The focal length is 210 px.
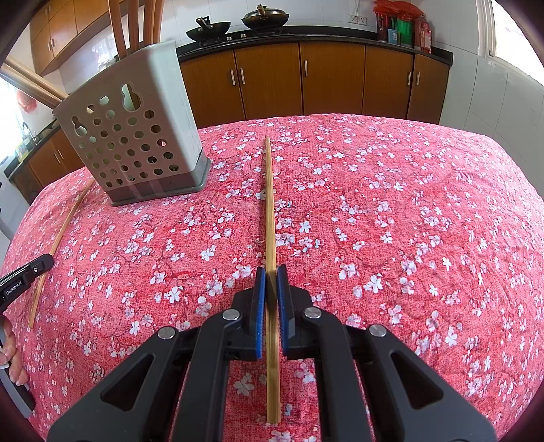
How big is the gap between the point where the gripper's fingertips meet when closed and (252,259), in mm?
20

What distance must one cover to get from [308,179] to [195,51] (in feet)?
4.40

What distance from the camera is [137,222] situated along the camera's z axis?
0.567ft

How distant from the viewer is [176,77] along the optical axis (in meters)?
0.13

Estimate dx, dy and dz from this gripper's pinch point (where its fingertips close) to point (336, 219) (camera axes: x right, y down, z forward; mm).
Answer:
(48, -38, 26)

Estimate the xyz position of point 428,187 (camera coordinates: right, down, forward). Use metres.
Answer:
(0.159, -0.034, 0.167)

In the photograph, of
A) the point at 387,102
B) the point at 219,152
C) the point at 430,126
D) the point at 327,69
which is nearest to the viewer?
the point at 219,152

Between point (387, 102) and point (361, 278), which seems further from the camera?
point (387, 102)

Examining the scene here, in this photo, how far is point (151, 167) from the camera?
17.0cm

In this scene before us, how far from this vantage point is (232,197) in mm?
181

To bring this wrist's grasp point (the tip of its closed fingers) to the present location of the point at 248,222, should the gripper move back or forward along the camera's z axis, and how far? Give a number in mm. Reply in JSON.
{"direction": "forward", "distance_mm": 32}

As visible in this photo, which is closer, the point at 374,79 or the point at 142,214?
the point at 142,214

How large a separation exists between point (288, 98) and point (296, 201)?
1.25 m

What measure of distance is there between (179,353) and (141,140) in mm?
165

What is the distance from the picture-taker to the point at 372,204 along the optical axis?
16.1cm

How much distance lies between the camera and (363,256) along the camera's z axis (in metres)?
0.13

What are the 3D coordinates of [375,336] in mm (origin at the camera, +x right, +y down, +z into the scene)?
(38, 42, 61)

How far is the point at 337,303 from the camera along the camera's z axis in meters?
0.11

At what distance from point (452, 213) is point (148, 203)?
304 millimetres

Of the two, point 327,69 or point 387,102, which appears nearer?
point 327,69

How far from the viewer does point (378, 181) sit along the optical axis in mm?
179

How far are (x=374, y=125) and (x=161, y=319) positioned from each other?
0.34m

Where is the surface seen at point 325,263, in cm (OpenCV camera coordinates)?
(3.5, 2.7, 13.1)

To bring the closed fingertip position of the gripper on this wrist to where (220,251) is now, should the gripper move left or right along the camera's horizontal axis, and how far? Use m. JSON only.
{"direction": "left", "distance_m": 0.038}

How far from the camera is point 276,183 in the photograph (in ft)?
0.62

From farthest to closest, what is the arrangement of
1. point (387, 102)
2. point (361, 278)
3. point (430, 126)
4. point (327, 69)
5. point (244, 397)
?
point (387, 102) > point (327, 69) > point (430, 126) > point (361, 278) > point (244, 397)

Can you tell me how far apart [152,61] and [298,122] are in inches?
8.42
